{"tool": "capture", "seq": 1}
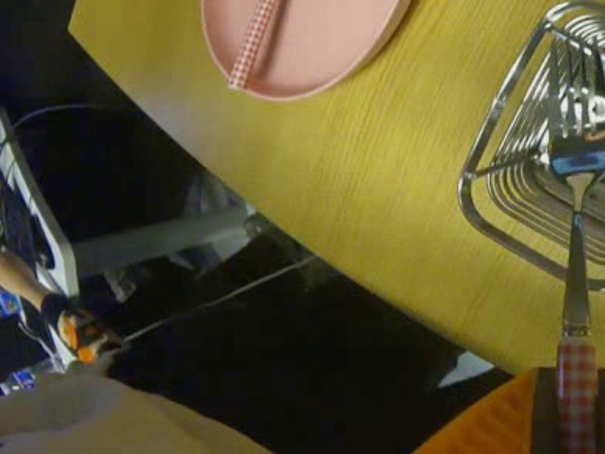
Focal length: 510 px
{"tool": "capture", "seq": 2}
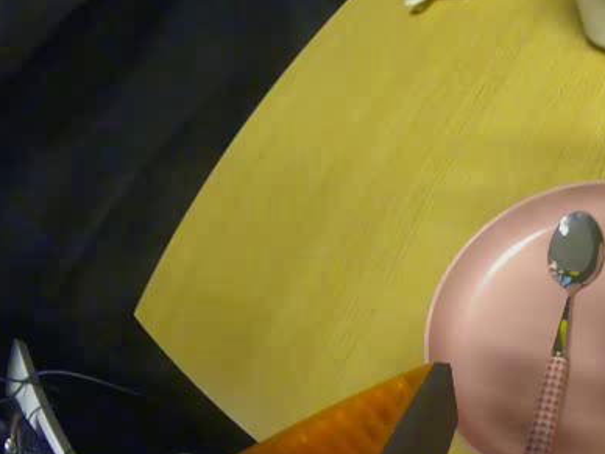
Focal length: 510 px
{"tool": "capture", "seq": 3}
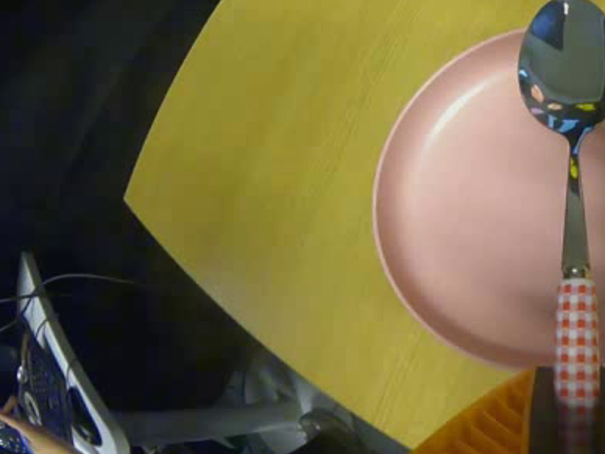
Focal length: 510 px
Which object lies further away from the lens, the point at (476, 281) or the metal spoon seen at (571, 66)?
point at (476, 281)

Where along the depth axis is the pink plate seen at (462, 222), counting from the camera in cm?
28.3

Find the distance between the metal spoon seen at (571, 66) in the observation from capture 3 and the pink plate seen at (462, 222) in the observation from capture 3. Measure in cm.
15.2

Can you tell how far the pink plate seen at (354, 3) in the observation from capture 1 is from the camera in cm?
30.7

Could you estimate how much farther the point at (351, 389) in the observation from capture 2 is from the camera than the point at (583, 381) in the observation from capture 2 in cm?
10.7

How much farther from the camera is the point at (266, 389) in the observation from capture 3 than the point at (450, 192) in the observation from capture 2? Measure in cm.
109.1

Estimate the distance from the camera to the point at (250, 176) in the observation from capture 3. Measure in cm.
42.9

